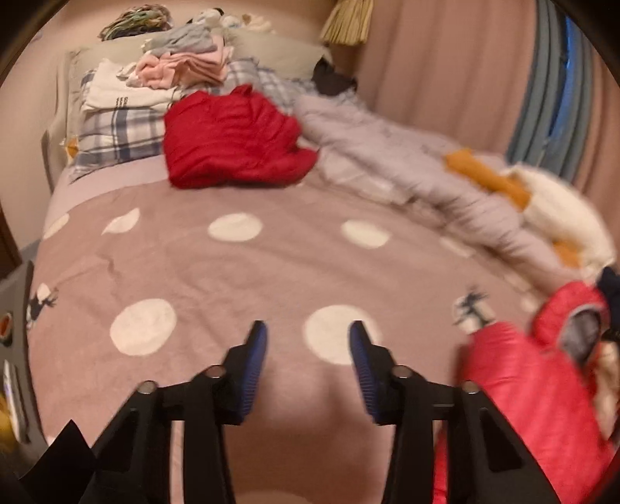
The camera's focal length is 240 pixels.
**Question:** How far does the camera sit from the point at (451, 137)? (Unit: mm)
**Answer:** Somewhere near 927mm.

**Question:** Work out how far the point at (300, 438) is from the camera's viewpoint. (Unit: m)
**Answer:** Depth: 0.128m.

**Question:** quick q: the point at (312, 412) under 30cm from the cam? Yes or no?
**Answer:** yes

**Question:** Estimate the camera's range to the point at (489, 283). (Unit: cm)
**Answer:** The point at (489, 283) sits about 29.4cm away.

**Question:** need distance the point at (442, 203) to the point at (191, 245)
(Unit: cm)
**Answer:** Estimated: 45.0cm.

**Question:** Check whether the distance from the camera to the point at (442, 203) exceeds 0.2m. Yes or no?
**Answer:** yes

